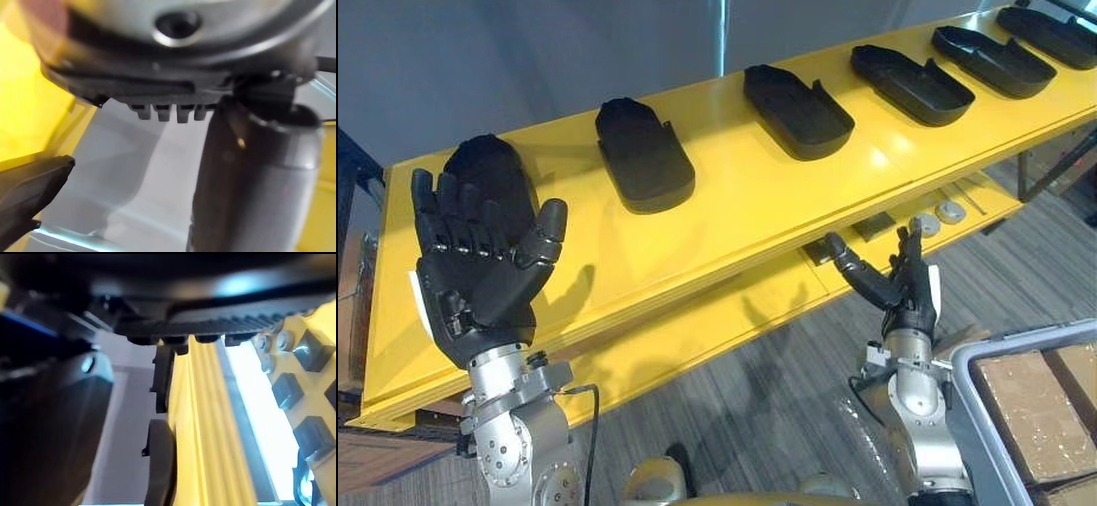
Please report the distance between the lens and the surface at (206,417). Around 20.5 centimeters.
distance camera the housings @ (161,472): Approximately 30.4 centimeters.
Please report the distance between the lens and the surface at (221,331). Estimated at 7.5 centimeters.
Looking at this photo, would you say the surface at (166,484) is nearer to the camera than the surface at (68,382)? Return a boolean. False
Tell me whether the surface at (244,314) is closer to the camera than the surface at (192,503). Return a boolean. True
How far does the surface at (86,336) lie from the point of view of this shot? Depth: 6.4 centimeters.
